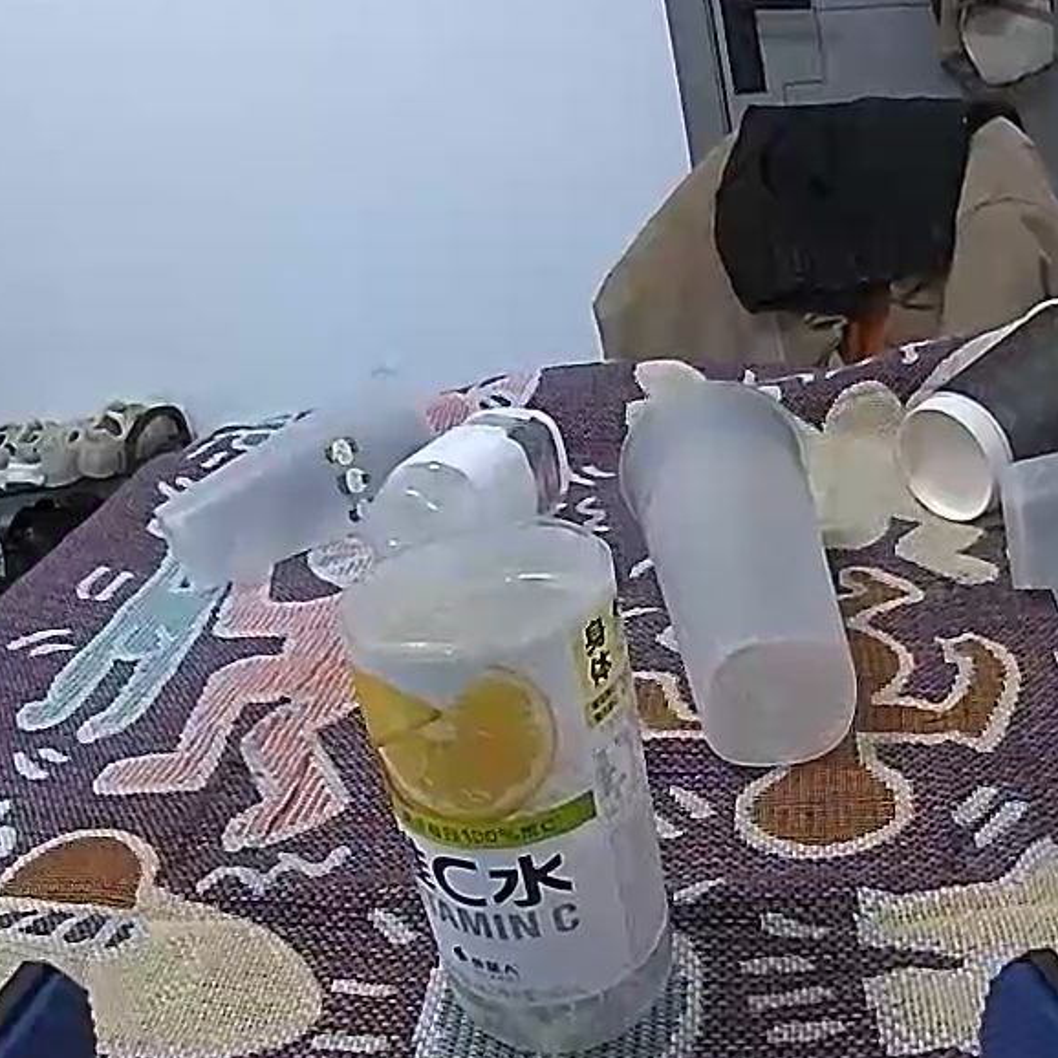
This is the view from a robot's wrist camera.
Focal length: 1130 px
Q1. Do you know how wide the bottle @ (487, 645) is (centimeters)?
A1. About 5.8 centimeters

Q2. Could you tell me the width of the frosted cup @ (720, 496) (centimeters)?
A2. About 6.4 centimeters

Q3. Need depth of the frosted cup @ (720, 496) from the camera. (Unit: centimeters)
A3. About 44.2 centimeters

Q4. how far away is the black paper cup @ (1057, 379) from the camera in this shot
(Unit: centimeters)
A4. About 51.4 centimeters

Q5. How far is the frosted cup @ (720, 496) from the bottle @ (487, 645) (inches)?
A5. About 9.5 inches

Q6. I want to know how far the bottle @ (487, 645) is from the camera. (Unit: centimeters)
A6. About 22.4 centimeters

